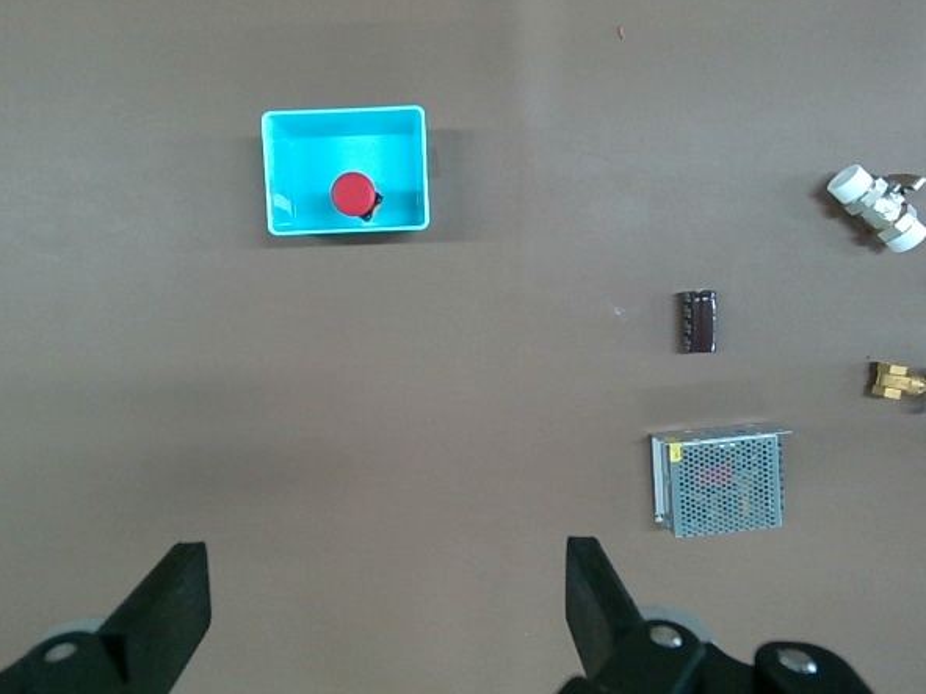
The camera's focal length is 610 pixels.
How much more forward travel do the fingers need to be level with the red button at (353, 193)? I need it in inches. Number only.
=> 15
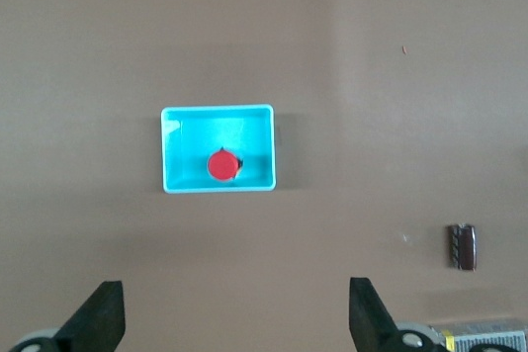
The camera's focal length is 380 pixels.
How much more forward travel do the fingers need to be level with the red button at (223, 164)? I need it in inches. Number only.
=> 13
